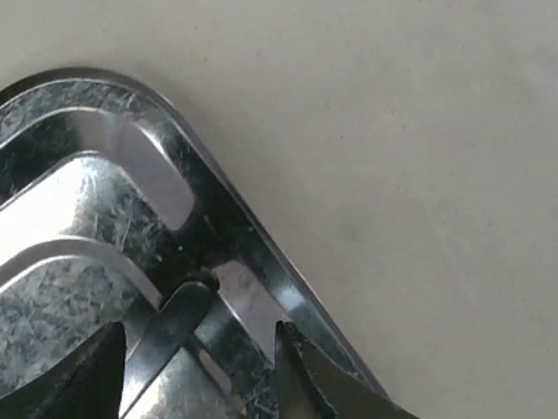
Range to the thin steel instrument seen at column 169, row 335?
Options: 590 millimetres | 307 millimetres | 160 millimetres
160 millimetres
Is the spot at pixel column 432, row 331 less than 71 millimetres away from where the picture was taken?
Options: Yes | No
No
Could you check if the spot at pixel column 398, row 321 is closer to the camera than 90 millimetres?
Options: Yes | No
No
